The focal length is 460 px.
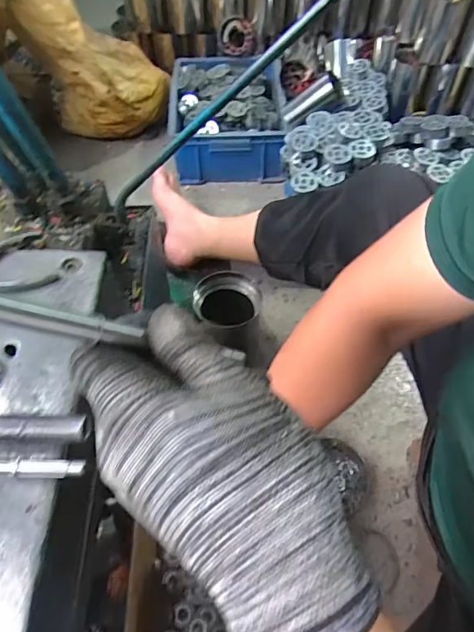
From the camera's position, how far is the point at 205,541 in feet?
0.56

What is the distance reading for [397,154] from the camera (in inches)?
39.04

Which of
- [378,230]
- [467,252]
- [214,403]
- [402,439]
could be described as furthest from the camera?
[402,439]

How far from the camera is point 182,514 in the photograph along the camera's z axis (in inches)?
6.86

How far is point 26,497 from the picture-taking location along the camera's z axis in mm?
323

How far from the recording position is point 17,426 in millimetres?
338

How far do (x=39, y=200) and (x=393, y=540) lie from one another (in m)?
0.73

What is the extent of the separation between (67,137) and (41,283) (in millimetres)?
1047

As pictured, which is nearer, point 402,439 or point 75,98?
point 402,439

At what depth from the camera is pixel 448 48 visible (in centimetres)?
114.8

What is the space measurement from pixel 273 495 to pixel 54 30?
3.905 ft

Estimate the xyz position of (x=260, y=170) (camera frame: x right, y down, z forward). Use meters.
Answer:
(0.061, -0.388, 1.235)

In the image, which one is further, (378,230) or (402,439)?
(402,439)

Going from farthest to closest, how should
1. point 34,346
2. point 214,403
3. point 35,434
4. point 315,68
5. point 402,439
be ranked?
point 315,68 > point 402,439 > point 34,346 > point 35,434 > point 214,403

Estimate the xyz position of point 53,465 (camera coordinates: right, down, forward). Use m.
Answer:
(-0.131, 0.107, 0.329)

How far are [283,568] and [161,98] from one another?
1377 mm

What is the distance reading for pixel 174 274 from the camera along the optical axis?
102.5cm

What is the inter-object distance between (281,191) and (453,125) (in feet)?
1.38

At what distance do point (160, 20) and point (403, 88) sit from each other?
35.88 inches

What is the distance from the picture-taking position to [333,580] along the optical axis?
161 millimetres

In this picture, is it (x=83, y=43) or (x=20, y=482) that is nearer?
(x=20, y=482)

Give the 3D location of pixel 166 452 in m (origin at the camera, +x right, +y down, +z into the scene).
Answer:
(-0.026, 0.051, 0.171)

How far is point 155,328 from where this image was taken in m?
0.21
